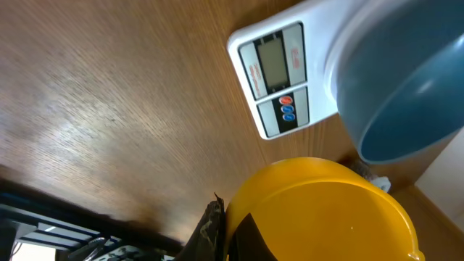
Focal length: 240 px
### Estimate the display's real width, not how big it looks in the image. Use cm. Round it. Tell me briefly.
2 centimeters wide.

